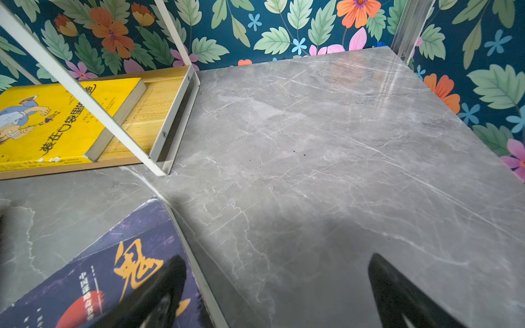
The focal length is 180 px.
**Question:** Does reaching the yellow book @ (x=56, y=122) with the camera take a longer move than reaching the dark purple book @ (x=127, y=269)?
**Answer:** yes

**Question:** After a quarter turn to the left, which edge would the dark purple book @ (x=127, y=269) be closer to, the bottom or top?
**Answer:** bottom

**Question:** To slide the yellow book @ (x=56, y=122) to the nearest side edge of the photo, which way should it move, right or left?
**Answer:** left

**Question:** If I crop the image to keep only what lies right of the gripper, will the yellow book @ (x=56, y=122) still be in the crop?
**Answer:** no

**Question:** If a hand at the photo's centre retreats from the dark purple book @ (x=127, y=269), does it go left or right?
**Answer:** right

